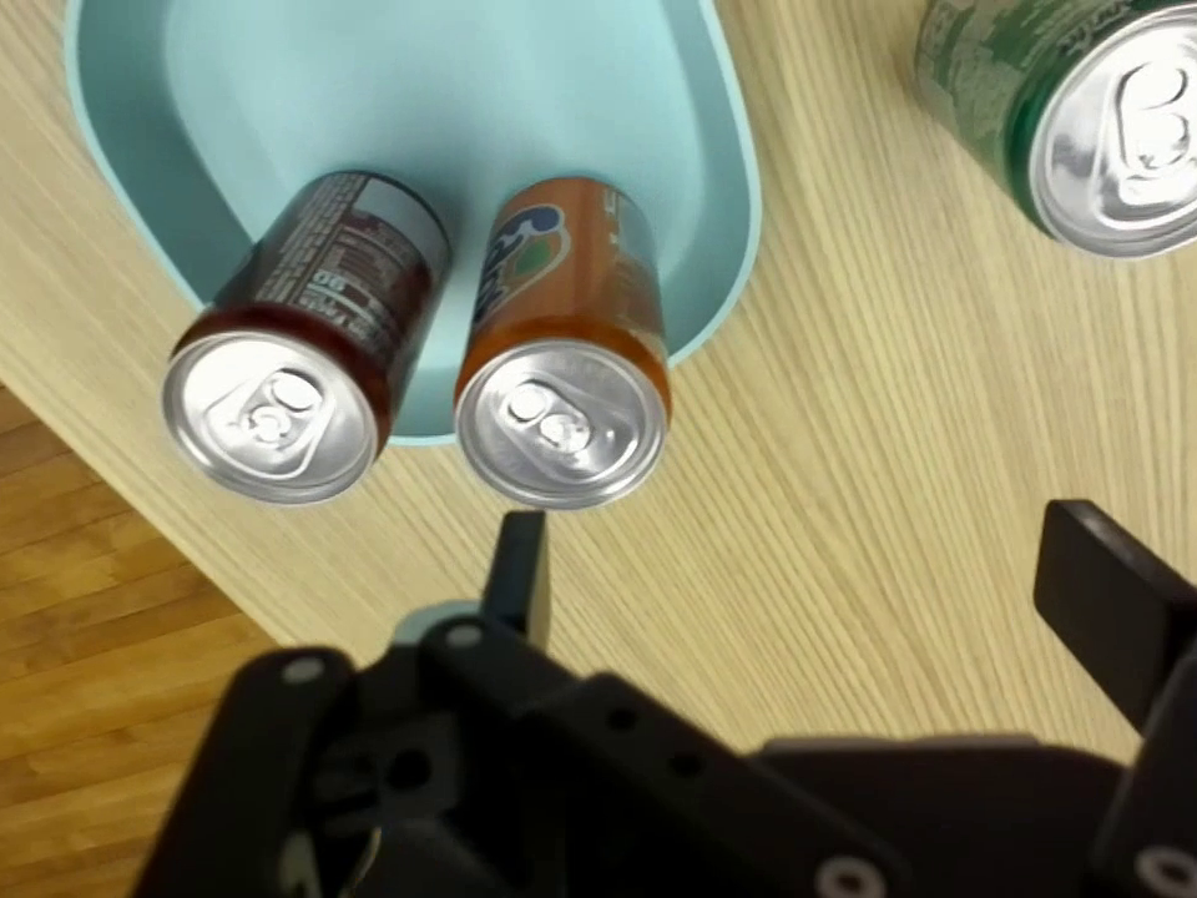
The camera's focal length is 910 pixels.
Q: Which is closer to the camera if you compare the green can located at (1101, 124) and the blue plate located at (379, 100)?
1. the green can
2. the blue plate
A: 1.
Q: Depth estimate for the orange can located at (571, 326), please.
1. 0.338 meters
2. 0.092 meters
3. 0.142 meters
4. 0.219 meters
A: 4.
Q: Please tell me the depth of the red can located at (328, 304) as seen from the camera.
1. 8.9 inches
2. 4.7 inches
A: 1.
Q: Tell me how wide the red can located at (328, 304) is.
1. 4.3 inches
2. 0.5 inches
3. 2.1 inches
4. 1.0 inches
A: 3.
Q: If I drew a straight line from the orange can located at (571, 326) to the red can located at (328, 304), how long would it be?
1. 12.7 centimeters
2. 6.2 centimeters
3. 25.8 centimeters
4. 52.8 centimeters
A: 2.
